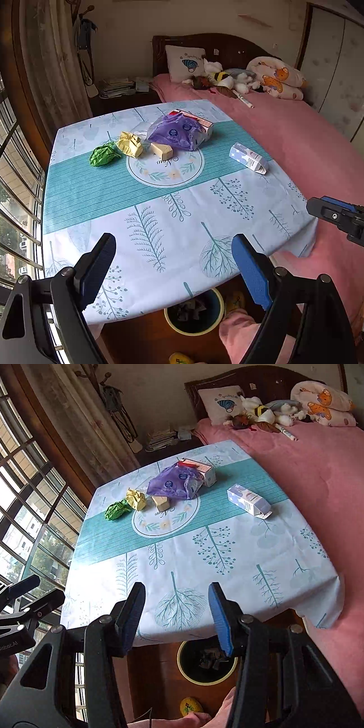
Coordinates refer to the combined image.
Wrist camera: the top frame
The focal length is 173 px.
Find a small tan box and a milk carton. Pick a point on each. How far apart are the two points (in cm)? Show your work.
Small tan box: pixel (162, 150), depth ≈ 43.1 cm
Milk carton: pixel (248, 158), depth ≈ 42.4 cm
Gap in the image plane ≈ 22.9 cm
Depth gap = 43.1 − 42.4 = 0.7 cm
Distance = √(gap in the image plane² + depth gap²) = √(22.9² + 0.7²) = 22.9 cm
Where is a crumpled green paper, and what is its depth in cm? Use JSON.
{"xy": [104, 155], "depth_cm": 40.6}
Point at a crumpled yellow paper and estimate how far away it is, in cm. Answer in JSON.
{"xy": [130, 143], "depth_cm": 42.9}
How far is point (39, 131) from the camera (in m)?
0.711
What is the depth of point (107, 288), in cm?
25.0
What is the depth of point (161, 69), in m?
1.352
